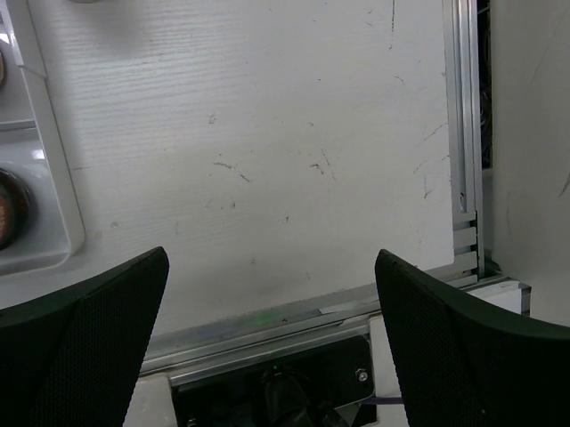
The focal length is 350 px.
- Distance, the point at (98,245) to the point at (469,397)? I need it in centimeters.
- 29.1 centimeters
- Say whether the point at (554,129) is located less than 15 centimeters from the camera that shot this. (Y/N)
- N
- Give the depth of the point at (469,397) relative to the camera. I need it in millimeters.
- 71 millimeters
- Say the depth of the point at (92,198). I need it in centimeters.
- 28.1 centimeters
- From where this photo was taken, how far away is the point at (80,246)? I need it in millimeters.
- 282 millimeters
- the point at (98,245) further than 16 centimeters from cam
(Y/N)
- Y
